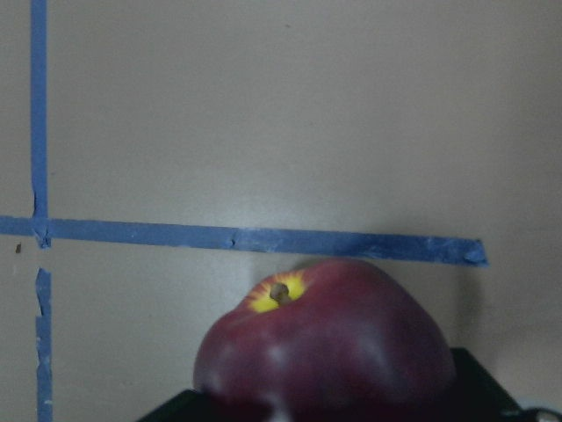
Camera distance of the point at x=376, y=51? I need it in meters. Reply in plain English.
The camera is 0.158 metres from the point at x=376, y=51.
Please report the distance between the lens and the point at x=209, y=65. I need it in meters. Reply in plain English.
Close to 0.177 metres.
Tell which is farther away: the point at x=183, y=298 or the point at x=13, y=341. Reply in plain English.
The point at x=13, y=341 lies farther out.
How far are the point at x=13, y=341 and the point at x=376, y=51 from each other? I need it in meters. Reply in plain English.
Straight line: 0.229 metres.
